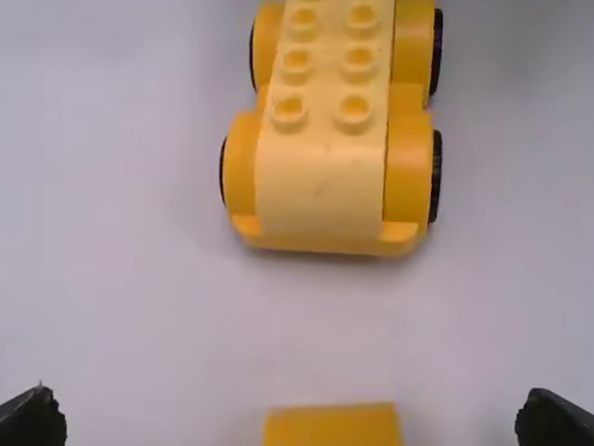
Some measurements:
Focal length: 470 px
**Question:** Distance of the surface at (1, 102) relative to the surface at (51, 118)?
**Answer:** ~29mm.

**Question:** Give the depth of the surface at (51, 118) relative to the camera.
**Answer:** ~192mm.

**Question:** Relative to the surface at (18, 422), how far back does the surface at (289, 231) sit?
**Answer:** ~50mm.

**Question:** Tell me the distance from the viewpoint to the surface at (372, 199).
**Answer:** ~117mm.

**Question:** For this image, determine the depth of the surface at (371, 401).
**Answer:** ~125mm.

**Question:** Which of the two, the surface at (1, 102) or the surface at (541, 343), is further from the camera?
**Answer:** The surface at (1, 102).

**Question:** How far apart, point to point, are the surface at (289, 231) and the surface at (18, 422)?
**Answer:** ~75mm.

